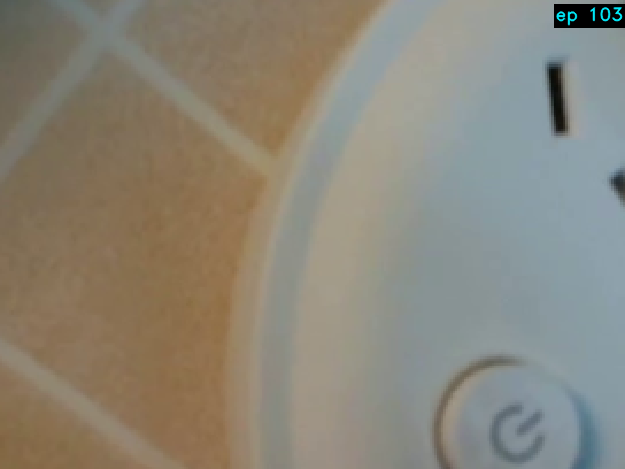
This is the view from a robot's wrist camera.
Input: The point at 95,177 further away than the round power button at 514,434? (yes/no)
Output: Yes
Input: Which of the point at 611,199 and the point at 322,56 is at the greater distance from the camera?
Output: The point at 322,56
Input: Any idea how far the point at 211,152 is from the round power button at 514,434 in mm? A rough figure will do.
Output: 55 mm
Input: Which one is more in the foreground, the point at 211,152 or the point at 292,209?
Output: The point at 292,209
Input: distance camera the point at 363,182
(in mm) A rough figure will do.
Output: 116 mm
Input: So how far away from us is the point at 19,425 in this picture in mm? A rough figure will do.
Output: 136 mm
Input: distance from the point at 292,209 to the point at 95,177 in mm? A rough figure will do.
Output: 34 mm
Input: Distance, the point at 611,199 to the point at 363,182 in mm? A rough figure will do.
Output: 28 mm
